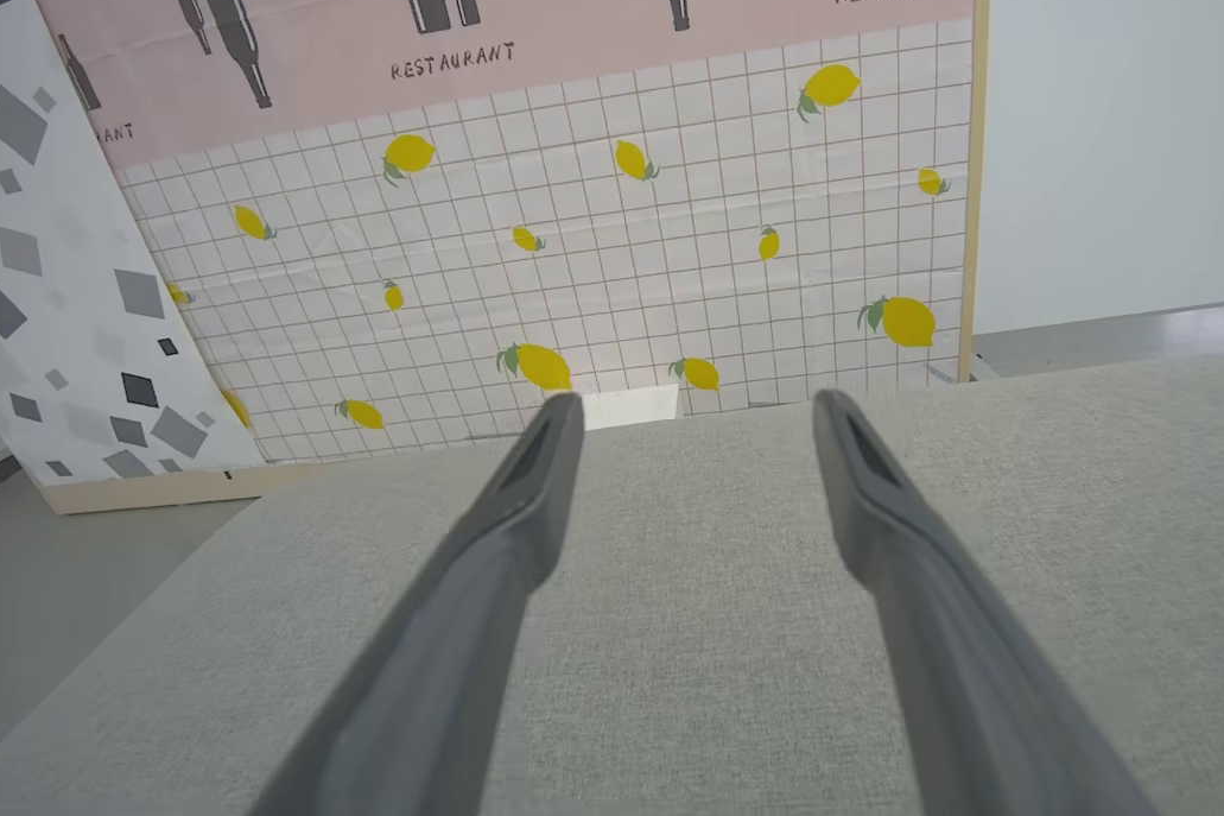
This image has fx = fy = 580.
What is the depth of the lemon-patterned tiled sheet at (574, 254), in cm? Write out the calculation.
Actual size: about 124.6 cm
Edges: (182, 310), (965, 200)
Apparent size = sqrt((965 - 182)^2 + (310 - 200)^2) = 791 px
Distance = focal length * actual size / apparent size = 580 * 124.6 / 791 = 91.4 cm
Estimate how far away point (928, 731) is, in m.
0.063
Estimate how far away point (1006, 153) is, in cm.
93.8
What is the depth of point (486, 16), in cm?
73.8
